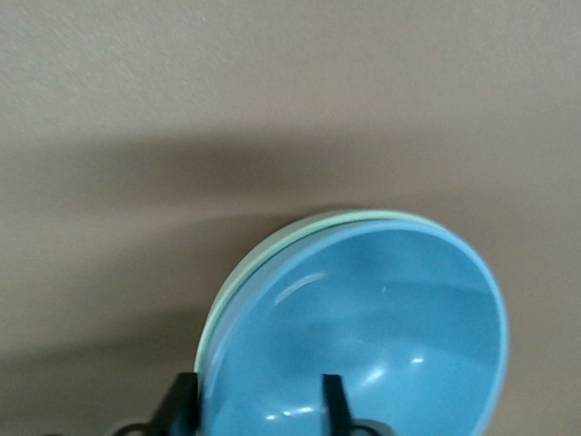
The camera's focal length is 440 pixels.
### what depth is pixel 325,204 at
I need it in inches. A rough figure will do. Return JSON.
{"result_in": 9}

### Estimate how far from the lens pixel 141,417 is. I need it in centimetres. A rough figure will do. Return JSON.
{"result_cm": 22}

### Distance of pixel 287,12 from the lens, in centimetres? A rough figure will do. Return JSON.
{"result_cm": 19}

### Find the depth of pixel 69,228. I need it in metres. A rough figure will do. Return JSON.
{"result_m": 0.19}

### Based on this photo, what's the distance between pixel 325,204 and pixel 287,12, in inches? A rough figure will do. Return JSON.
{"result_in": 3}

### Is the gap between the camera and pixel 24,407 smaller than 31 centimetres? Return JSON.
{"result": true}

